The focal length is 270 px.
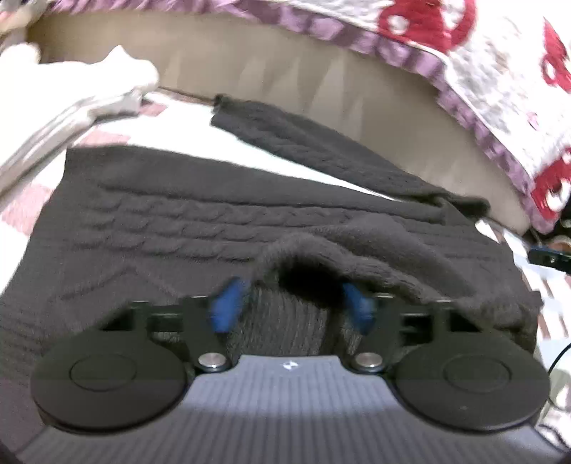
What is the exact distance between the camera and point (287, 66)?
16.54 inches

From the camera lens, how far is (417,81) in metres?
0.410

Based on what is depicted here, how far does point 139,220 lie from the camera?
204 mm

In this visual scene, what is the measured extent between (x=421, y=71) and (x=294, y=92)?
231mm

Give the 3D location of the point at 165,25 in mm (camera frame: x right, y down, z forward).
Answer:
(-234, -372, 359)

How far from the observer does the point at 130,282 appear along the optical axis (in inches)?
6.49

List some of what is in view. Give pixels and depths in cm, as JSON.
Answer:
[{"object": "sweater", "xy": [171, 221], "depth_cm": 21.7}]

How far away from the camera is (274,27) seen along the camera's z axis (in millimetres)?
373

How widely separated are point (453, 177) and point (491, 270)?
256mm

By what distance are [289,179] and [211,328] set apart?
9.82 inches

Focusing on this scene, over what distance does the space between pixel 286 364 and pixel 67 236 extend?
0.208 m

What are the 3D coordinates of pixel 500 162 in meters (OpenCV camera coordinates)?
(0.473, -0.137, 0.455)

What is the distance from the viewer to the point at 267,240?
24.3cm

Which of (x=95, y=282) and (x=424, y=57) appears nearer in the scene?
(x=95, y=282)

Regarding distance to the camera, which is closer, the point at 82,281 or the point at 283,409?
the point at 283,409

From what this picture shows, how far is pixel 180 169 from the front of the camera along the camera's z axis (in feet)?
0.852

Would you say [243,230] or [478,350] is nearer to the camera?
[478,350]

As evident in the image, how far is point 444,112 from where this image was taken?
1.445ft
